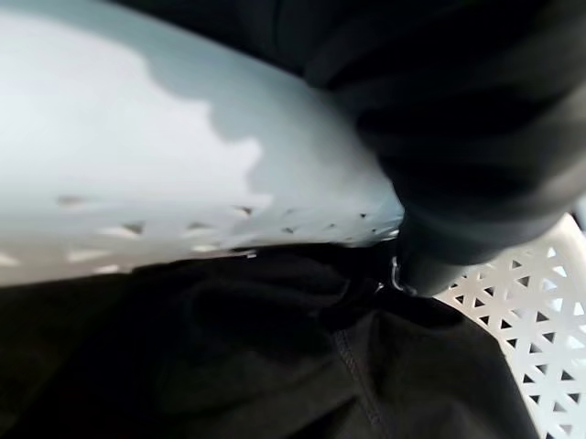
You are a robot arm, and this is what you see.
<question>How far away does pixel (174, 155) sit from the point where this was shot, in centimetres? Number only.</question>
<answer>6.4</answer>
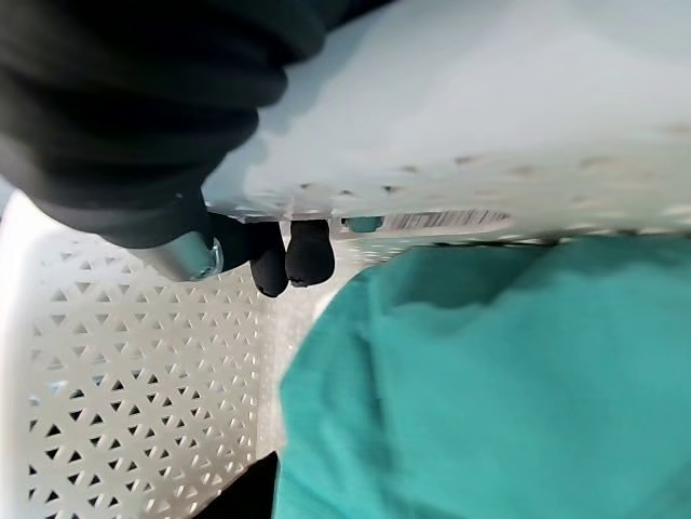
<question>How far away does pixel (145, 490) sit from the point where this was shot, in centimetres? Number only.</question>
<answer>17.2</answer>
